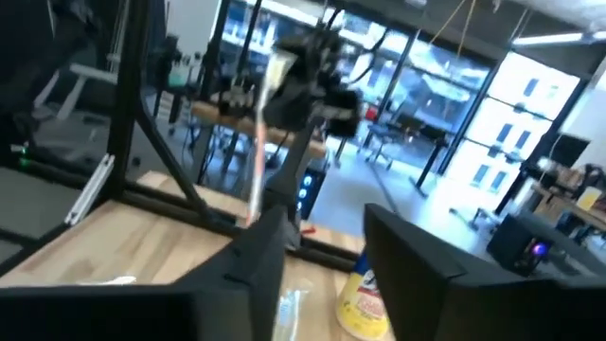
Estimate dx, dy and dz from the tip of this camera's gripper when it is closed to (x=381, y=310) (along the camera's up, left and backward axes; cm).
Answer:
(-22.9, -12.9, -42.4)

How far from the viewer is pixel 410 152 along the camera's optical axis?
459.6 cm

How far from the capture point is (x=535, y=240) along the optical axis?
2.817 m

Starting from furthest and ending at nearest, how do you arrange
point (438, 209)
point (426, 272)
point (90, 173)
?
point (438, 209) > point (90, 173) > point (426, 272)

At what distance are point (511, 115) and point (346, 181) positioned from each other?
2.777 metres

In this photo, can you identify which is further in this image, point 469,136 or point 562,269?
point 469,136

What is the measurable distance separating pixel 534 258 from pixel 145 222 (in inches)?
135.27

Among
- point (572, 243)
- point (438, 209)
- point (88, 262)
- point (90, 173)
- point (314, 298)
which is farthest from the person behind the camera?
point (438, 209)

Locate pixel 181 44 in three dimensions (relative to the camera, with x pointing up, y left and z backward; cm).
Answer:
(71.6, 69.8, -179.6)

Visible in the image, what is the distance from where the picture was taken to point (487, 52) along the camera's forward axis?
419.0 cm

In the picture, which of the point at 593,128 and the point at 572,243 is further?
the point at 593,128

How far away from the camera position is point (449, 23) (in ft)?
13.589

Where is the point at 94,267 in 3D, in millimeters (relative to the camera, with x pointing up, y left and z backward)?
(-167, 344, -510)

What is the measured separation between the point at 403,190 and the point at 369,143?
98.3 cm

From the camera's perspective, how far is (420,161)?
15.171ft

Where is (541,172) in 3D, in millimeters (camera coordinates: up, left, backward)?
(-62, -2809, -3575)

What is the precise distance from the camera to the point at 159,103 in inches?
69.01

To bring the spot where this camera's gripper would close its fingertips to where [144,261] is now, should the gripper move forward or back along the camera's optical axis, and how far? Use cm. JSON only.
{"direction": "forward", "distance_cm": 44.7}

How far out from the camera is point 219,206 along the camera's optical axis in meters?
0.787

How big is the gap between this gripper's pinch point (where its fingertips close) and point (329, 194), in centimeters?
309.5

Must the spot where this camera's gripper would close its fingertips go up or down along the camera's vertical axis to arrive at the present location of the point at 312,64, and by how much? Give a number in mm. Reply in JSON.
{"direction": "up", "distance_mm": 133}

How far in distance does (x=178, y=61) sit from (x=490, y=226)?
391.9 centimetres

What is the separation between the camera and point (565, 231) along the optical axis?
320.3 cm

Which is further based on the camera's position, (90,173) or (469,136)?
(469,136)

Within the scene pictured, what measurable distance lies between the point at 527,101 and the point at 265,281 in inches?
214.49

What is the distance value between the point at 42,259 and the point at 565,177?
433.7cm

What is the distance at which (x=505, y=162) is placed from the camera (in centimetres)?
454.3
